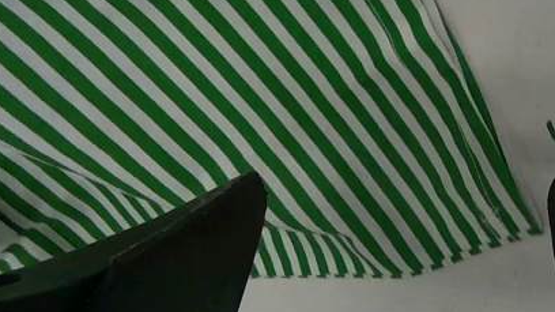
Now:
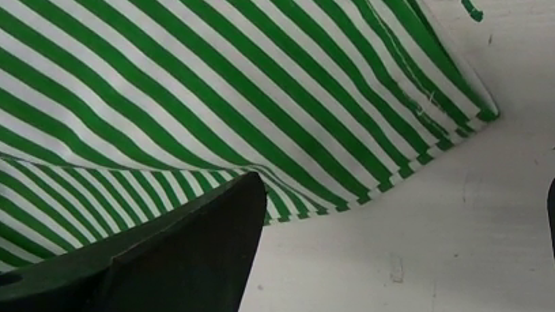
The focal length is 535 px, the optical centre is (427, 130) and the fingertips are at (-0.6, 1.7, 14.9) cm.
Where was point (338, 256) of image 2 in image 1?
out of view
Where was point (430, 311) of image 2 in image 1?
out of view
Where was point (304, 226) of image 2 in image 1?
[361, 285]
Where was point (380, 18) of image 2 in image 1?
[467, 143]
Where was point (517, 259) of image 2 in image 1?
out of view
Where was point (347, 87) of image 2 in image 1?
[427, 188]
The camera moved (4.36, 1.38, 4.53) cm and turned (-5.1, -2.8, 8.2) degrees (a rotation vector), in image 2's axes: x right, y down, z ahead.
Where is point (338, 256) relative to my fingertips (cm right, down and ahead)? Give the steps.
In image 1: out of view, so can't triangulate
Estimated depth ~ 20.5 cm
Right of the camera = (x - centre x) * depth / focal length = (338 - 427) * 20.5 / 535 = -3.4 cm
Down from the camera = (y - centre y) * depth / focal length = (256 - 130) * 20.5 / 535 = 4.8 cm
Offset = (right, down, depth) - fingertips = (-3.4, 4.8, 20.5) - (-0.6, 1.7, 14.9) = (-2.8, 3.1, 5.6) cm
Would closing now pinch that exact spot? no
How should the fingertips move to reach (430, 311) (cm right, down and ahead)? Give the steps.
In image 1: out of view, so can't triangulate
Estimated depth ~ 20.4 cm
Right of the camera = (x - centre x) * depth / focal length = (430 - 427) * 20.4 / 535 = 0.1 cm
Down from the camera = (y - centre y) * depth / focal length = (311 - 130) * 20.4 / 535 = 6.9 cm
Offset = (right, down, depth) - fingertips = (0.1, 6.9, 20.4) - (-0.6, 1.7, 14.9) = (0.7, 5.2, 5.5) cm
Would closing now pinch that exact spot? no
